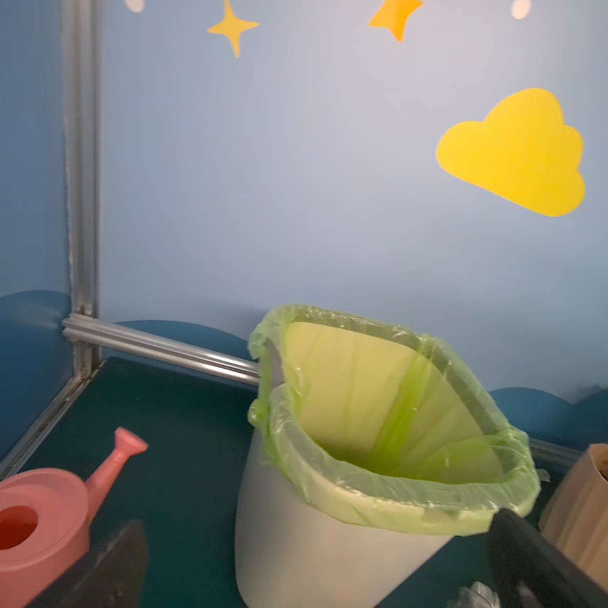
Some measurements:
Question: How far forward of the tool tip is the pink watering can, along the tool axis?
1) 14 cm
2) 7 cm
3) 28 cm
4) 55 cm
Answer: 1)

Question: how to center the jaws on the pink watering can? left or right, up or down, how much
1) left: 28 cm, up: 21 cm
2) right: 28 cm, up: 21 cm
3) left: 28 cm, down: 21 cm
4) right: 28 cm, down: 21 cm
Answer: 3)

